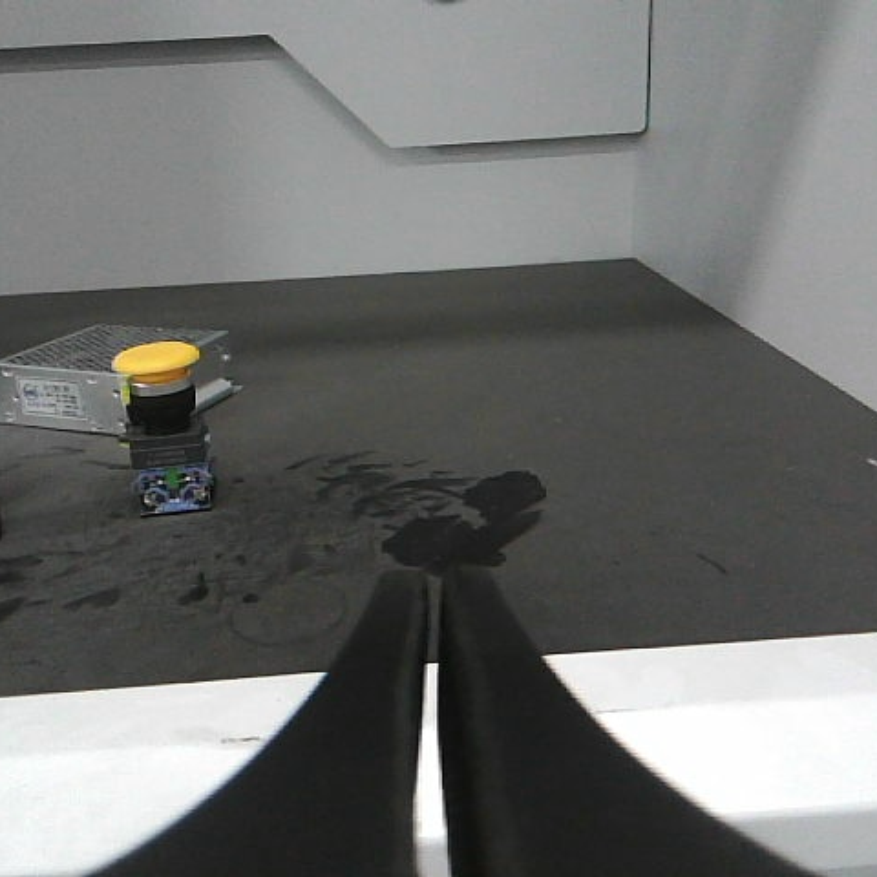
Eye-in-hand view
By how much, and which way, is the yellow button off to the side of the gripper?
Probably 11.9 cm to the left.
How far ahead of the fingertips, along the approach axis, is the yellow button?
Roughly 29.3 cm ahead of the tips.
